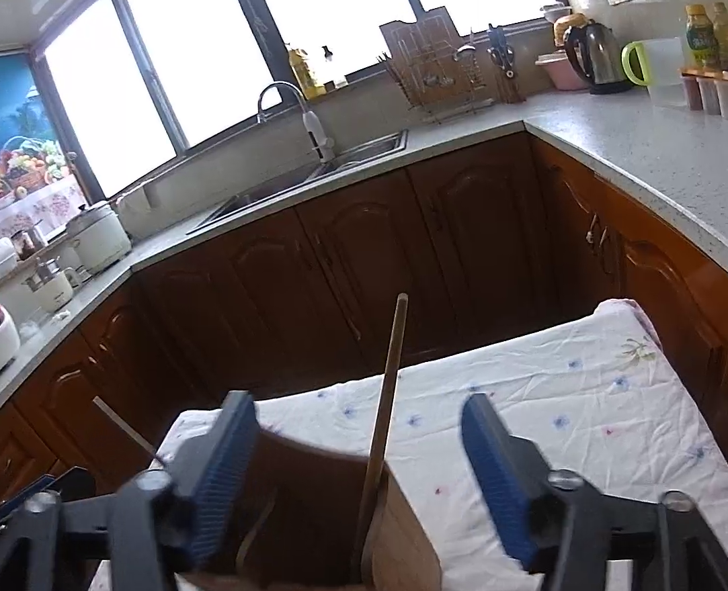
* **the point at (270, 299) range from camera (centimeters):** 137
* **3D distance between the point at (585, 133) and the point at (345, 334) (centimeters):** 99
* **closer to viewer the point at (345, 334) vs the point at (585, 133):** point at (585, 133)
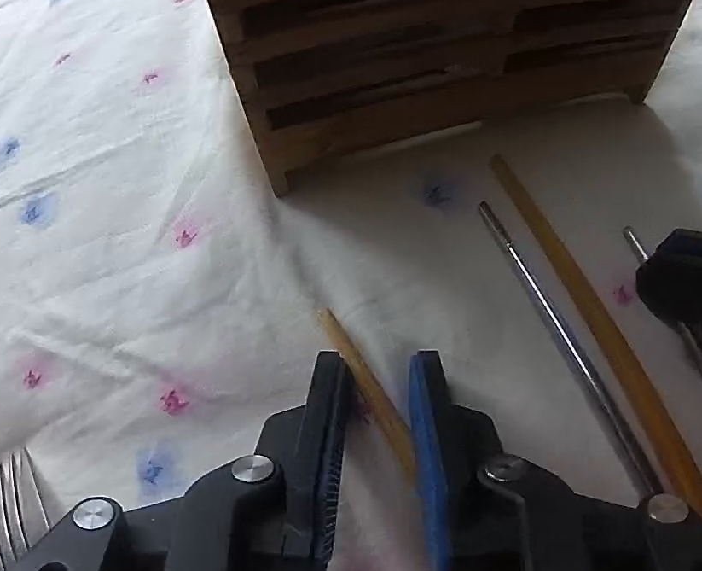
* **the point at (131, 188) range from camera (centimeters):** 16
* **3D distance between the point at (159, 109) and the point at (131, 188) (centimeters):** 3
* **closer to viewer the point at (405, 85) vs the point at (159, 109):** point at (405, 85)
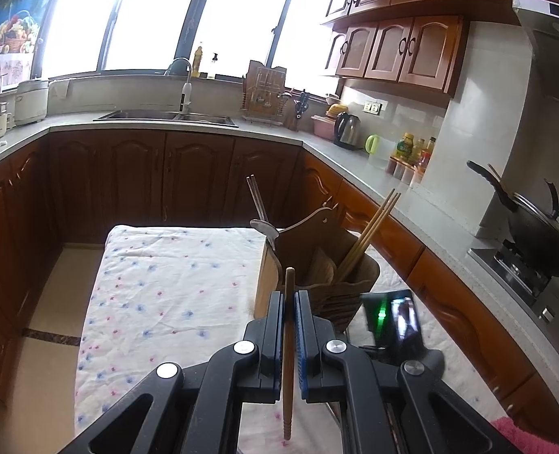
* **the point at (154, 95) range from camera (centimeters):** 136
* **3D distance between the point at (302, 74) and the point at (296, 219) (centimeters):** 123
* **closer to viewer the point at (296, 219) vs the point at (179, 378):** point at (179, 378)
